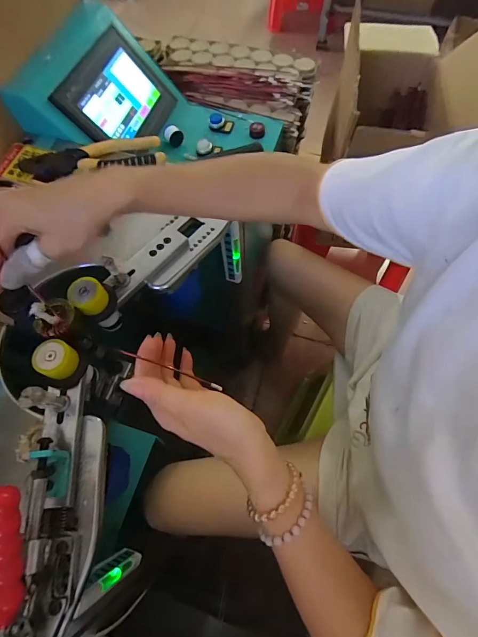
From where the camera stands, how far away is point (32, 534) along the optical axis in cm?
27.2

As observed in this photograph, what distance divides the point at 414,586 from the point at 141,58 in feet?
2.686

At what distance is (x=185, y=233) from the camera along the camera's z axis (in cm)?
43.4

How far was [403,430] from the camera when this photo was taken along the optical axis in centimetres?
31.8

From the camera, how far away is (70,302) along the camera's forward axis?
1.155 ft

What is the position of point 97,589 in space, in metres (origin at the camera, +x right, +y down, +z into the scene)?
(-0.138, 0.266, 0.333)

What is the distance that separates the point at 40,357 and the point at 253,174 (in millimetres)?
277

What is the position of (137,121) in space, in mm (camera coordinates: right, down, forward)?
(-176, -341, 590)

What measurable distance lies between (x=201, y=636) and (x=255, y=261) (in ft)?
2.811

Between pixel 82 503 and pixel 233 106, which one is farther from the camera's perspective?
pixel 233 106

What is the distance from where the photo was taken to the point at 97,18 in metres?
0.563

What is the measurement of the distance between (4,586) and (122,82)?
2.219 ft

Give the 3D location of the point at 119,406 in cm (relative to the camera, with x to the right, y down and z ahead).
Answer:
(-18.3, 13.5, 52.2)

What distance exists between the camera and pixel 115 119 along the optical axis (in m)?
0.561

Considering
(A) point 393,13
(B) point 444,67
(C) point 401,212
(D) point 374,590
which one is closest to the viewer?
(C) point 401,212

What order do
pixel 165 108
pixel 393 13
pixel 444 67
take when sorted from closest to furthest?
pixel 165 108
pixel 444 67
pixel 393 13

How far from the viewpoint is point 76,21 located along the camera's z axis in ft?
1.815

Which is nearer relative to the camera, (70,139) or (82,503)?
(82,503)

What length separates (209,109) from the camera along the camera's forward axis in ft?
2.262

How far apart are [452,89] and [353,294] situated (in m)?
0.566

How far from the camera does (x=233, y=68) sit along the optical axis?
74.9 cm

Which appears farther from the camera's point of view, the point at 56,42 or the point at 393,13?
the point at 393,13

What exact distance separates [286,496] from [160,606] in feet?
2.332
